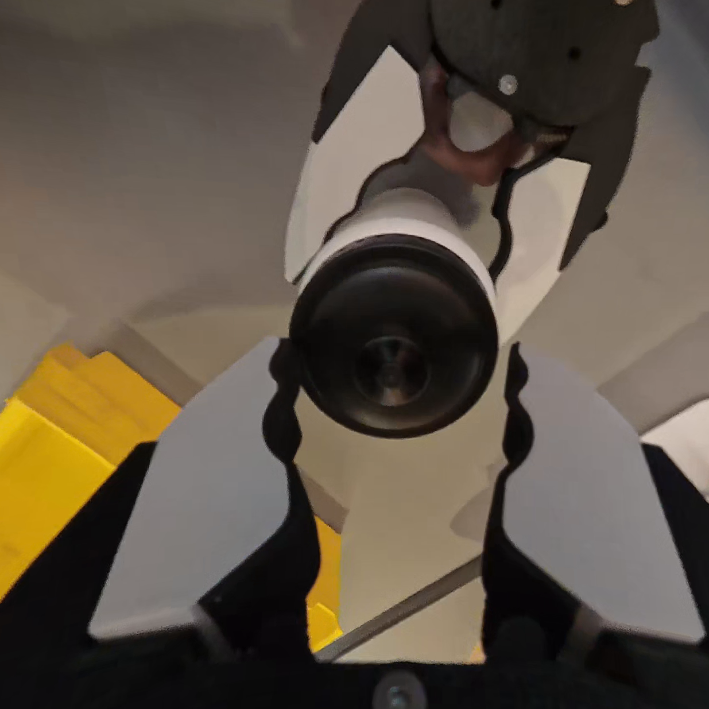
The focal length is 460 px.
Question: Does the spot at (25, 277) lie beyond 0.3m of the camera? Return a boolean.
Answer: true

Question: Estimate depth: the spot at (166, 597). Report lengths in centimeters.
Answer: Somewhere near 6.4cm.

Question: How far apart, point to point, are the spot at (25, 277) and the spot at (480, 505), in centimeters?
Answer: 41.5cm or so.

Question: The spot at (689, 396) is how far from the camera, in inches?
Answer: About 13.7in from the camera.

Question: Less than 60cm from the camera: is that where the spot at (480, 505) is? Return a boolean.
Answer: true

